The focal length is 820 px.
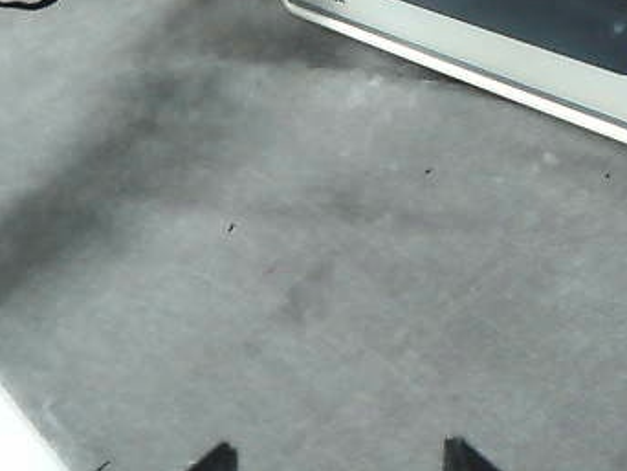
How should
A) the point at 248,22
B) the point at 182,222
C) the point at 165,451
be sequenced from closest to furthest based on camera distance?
the point at 165,451
the point at 182,222
the point at 248,22

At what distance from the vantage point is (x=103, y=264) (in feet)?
1.70

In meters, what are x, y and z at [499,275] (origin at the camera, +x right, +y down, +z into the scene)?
(0.097, 0.021, 0.429)

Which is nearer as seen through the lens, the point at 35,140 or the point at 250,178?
the point at 250,178

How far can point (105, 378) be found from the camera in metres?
0.47

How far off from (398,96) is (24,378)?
11.18 inches

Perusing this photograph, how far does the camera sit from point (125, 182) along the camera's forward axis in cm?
55.7

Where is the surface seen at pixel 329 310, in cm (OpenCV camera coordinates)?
(0.9, 4.1, 44.8)

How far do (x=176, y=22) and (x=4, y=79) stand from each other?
0.15m

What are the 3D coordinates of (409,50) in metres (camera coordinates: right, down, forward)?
(0.060, -0.116, 0.521)

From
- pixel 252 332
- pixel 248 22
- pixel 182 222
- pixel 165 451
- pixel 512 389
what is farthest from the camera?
pixel 248 22

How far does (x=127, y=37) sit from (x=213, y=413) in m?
0.34

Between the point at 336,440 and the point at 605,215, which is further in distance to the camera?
the point at 605,215

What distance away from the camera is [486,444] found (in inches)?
14.89

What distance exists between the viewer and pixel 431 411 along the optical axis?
0.40 m

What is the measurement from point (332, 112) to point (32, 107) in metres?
0.24

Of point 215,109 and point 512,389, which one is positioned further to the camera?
point 215,109

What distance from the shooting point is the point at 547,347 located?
0.40m

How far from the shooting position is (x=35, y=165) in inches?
23.36

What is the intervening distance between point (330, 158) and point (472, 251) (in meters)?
0.12

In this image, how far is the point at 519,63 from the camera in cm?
45.3

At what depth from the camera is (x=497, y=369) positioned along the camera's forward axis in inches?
15.69

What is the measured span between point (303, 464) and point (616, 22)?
0.25 meters
